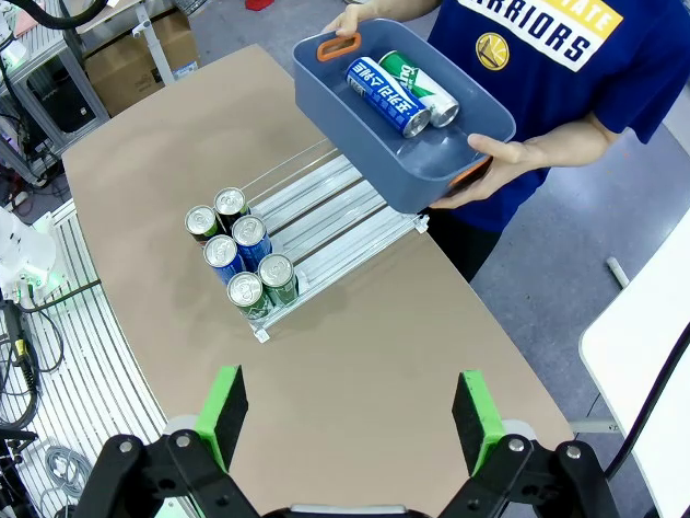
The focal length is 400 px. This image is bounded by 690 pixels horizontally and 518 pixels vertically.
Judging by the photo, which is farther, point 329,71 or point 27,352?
point 27,352

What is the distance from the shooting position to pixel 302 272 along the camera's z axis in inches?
27.96

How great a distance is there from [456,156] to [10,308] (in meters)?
1.054

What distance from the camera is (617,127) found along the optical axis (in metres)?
0.489

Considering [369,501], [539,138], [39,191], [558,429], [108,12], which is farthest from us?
[39,191]

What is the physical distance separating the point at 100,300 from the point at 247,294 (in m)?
0.511

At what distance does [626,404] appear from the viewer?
2.120 ft

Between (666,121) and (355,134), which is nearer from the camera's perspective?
(355,134)

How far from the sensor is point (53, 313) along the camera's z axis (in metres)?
0.790

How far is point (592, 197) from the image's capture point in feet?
6.101

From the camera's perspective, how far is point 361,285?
710 mm

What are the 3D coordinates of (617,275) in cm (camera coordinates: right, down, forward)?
(137.5, 7.4, 166.5)

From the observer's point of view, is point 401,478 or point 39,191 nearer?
point 401,478

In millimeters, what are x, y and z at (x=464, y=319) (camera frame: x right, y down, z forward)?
(218, 109, 696)

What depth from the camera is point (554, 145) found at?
0.521m

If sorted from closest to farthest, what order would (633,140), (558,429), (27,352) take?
1. (558,429)
2. (27,352)
3. (633,140)

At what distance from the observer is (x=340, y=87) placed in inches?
21.95

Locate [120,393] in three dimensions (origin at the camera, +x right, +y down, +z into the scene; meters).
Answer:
(-0.495, 0.293, 0.739)

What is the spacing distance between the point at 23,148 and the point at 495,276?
100.70 inches

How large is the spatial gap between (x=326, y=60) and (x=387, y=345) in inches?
18.56

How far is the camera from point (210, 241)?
0.579m

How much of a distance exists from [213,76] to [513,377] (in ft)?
3.145

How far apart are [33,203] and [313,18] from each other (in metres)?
1.999
